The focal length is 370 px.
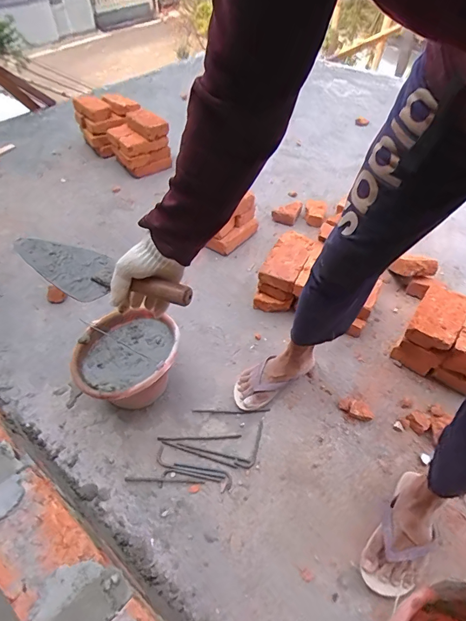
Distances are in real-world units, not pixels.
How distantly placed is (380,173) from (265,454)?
0.639m

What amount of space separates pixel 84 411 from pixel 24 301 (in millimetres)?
443

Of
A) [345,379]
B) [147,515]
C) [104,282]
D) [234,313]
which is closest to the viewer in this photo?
[104,282]

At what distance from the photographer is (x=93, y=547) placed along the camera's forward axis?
50.5 centimetres

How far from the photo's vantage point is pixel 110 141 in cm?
170.6

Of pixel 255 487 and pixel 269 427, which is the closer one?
pixel 255 487

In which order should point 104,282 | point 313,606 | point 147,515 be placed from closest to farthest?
1. point 104,282
2. point 313,606
3. point 147,515

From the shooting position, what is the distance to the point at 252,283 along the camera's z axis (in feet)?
4.002

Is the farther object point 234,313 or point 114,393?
point 234,313

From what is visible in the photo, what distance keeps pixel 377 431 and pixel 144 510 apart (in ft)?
1.837

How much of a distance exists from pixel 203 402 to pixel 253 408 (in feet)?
0.416

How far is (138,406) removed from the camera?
931 millimetres

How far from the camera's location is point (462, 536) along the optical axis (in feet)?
2.497

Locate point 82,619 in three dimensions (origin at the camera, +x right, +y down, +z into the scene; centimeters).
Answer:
(-18.2, 37.3, 44.8)

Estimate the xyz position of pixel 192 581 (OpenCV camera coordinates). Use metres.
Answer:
(-0.076, 0.509, 0.698)

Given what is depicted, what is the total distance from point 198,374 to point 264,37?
31.48 inches

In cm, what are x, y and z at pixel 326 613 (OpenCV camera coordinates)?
(17.0, 55.0, 68.1)

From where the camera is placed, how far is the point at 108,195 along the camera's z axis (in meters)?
1.524

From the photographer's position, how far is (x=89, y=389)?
2.628ft

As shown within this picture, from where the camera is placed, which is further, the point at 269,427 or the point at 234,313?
the point at 234,313

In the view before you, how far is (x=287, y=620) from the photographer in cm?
67.2

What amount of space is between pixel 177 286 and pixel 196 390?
19.33 inches

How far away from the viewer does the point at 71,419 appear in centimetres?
89.9
